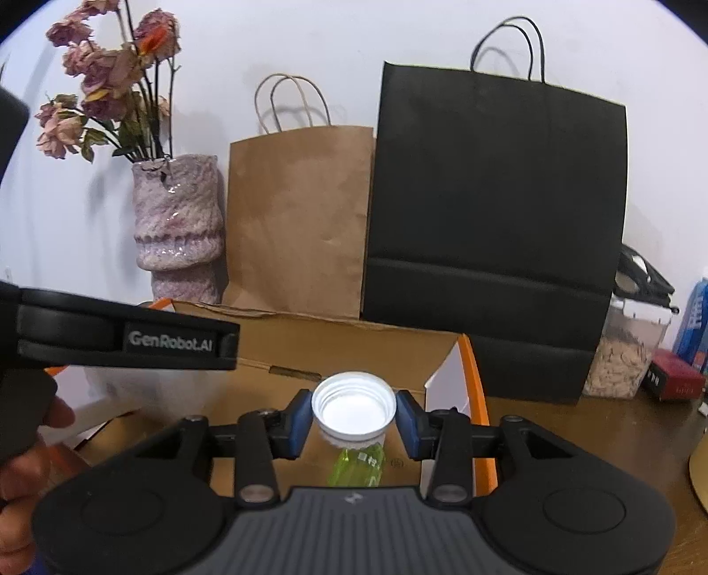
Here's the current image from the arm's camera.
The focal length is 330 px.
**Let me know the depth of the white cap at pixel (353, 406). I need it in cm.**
13.6 centimetres

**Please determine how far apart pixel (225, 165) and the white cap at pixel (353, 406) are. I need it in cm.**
42.7 centimetres

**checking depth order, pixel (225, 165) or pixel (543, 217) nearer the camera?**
pixel (543, 217)

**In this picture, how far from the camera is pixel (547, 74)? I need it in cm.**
26.8 centimetres

